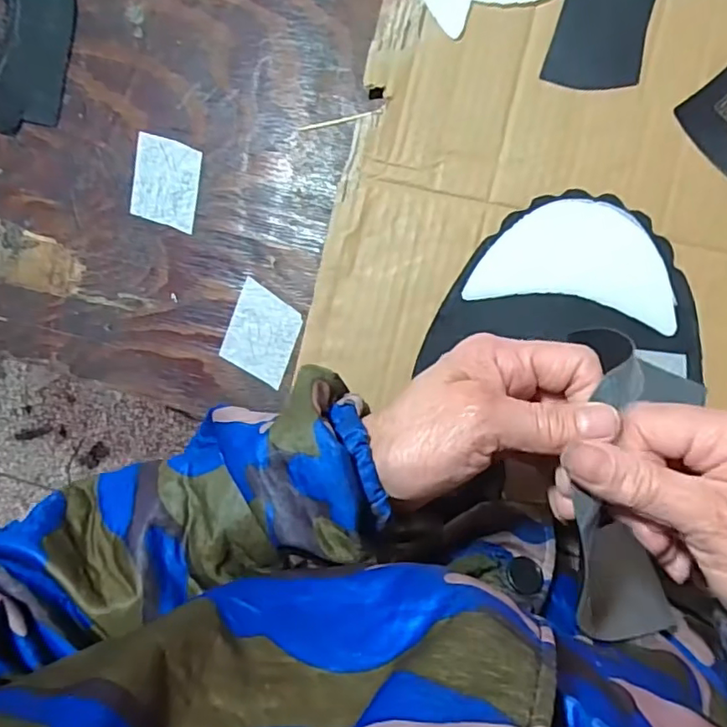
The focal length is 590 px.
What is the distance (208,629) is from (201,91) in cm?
36.3

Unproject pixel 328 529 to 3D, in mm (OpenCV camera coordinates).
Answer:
(-14, 66, 231)

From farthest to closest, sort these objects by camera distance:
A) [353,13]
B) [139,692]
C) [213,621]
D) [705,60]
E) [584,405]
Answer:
[353,13] → [705,60] → [584,405] → [213,621] → [139,692]

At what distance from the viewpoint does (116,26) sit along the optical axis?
417 millimetres

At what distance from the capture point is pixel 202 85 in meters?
0.411

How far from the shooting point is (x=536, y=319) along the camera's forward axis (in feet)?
1.242

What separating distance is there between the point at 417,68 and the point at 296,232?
13.4 cm

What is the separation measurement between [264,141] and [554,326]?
0.772 ft

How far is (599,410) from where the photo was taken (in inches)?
9.58

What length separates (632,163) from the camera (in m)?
0.369

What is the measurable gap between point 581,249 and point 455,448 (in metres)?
0.200

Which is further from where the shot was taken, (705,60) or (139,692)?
(705,60)

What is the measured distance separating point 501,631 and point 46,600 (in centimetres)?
19.4

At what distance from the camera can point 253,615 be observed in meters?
0.196

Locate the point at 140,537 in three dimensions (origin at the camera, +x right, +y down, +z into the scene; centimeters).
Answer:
(-9.4, 7.3, 24.7)

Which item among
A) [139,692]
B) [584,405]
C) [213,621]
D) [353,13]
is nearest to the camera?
[139,692]

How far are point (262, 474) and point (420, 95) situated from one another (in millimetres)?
279

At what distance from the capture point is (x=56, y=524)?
258 millimetres

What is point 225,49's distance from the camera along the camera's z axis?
1.346 ft

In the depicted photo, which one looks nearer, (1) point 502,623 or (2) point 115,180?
(1) point 502,623

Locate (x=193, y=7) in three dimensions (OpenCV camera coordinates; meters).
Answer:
(-0.119, -0.251, 0.412)

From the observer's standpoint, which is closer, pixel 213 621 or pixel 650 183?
pixel 213 621

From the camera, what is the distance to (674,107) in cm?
36.4
